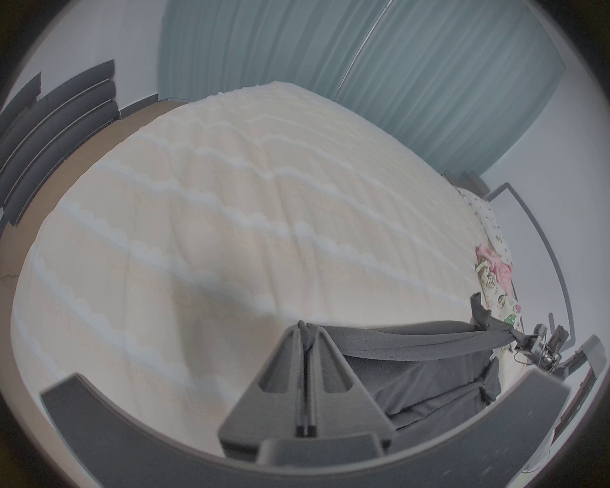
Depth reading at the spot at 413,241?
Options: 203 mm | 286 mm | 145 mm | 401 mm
286 mm
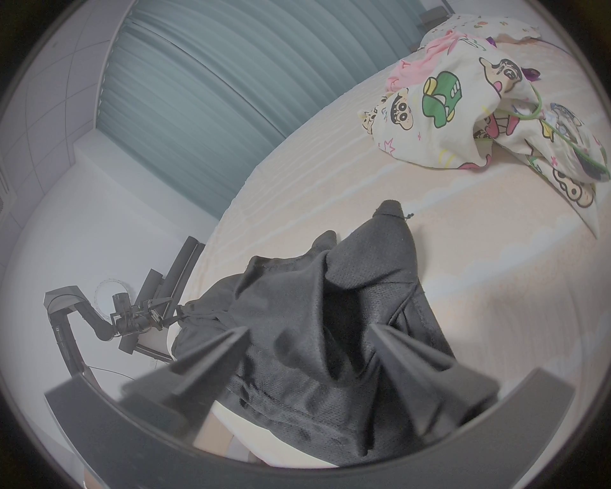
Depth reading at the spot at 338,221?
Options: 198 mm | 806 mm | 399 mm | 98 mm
198 mm
